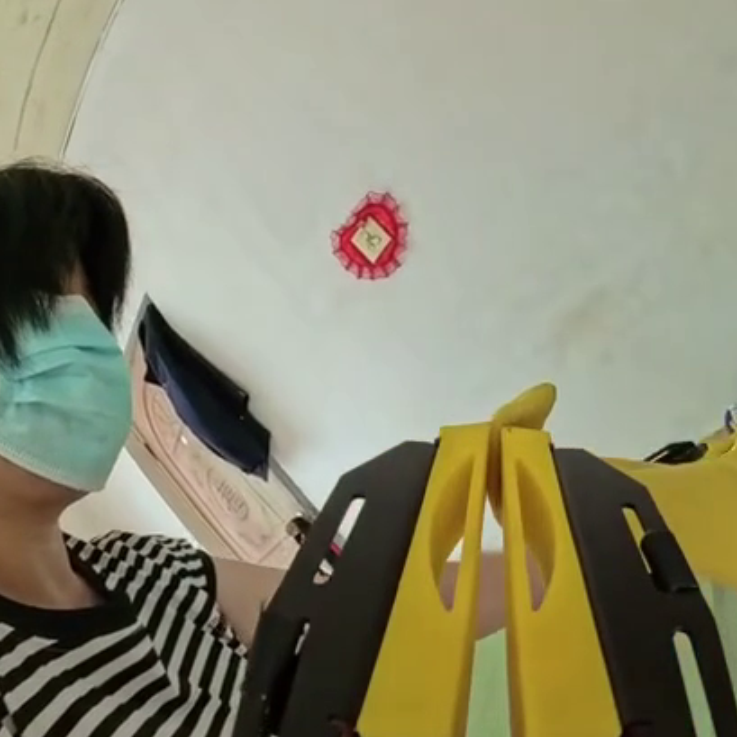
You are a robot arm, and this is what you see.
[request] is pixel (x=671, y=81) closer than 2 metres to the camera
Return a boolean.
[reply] True
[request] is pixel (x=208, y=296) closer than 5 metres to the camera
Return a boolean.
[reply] True
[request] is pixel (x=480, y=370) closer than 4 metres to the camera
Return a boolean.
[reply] True
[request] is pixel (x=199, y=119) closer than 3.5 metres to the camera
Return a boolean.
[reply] True
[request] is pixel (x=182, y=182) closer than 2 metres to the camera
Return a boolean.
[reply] False
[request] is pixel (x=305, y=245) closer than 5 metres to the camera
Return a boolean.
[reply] True
